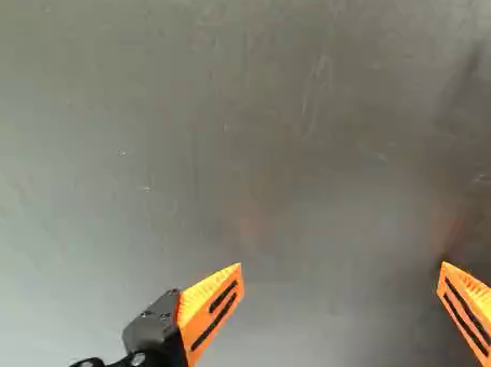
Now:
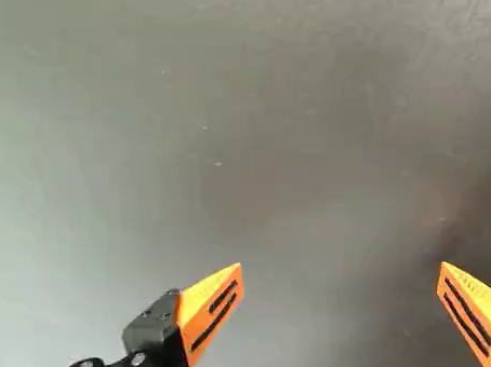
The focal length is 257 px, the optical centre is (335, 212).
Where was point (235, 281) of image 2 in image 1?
moved
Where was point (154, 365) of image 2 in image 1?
on the gripper
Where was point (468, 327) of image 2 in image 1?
on the gripper
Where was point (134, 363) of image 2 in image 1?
on the gripper
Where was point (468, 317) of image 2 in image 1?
on the gripper
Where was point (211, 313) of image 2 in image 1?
on the gripper
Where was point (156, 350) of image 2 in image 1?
on the gripper
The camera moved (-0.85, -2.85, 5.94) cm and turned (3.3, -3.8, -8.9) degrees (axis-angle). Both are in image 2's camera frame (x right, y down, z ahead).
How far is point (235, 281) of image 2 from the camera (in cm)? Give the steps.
Match in image 1: it moved, so can't triangulate
Depth by eye ≈ 17.4 cm
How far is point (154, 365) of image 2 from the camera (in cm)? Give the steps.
Match in image 1: it moves with the camera, so can't triangulate
Depth by eye ≈ 10.1 cm
